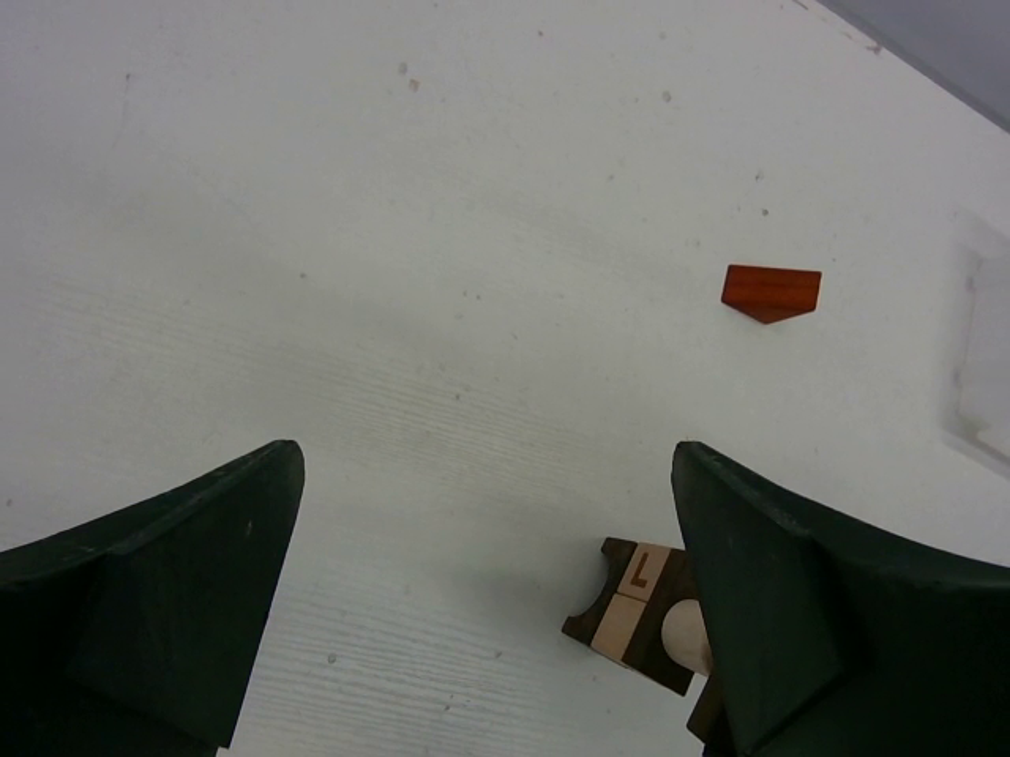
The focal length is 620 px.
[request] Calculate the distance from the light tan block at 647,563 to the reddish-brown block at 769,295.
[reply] 20.7 centimeters.
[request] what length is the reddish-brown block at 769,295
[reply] 5.9 centimeters.
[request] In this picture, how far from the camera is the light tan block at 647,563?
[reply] 31.4 centimeters.
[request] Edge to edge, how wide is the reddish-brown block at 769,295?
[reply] 3.6 centimeters.
